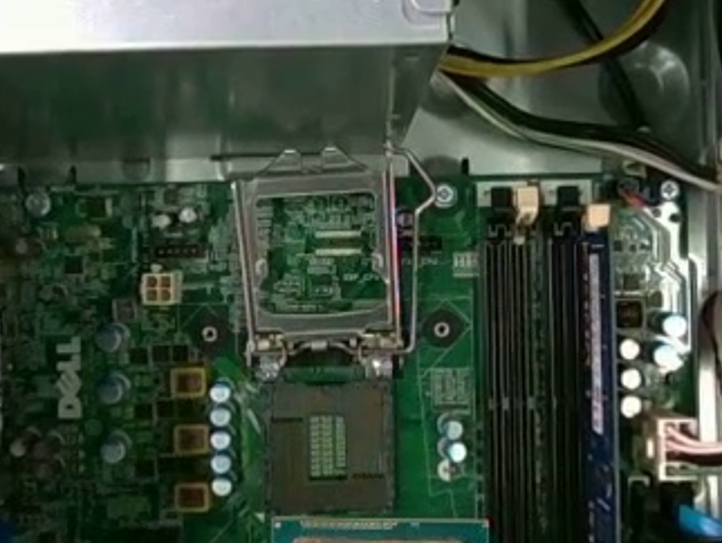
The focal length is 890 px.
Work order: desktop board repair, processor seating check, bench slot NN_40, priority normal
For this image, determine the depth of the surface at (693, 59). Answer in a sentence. The surface at (693, 59) sits 0.300m from the camera.
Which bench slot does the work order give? The work order gives bench slot NN_40.
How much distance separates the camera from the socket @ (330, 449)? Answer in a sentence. The range from the camera to the socket @ (330, 449) is 0.287m.
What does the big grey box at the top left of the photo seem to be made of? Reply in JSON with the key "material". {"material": "metal"}
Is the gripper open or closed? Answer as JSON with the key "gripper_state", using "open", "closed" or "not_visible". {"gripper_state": "not_visible"}
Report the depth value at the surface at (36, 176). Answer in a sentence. From the viewpoint of this photo, the surface at (36, 176) is 0.294m away.
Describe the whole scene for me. This is the inside of a Dell computer, with a green circuit board fitted in a metal case. The processor socket is uncovered with its metal frame raised, and part of a flat green and metallic piece shows at the bottom edge. Memory slots are on the right, a large grey metal box is at the top left, and yellow, black and white cables run across the top right.
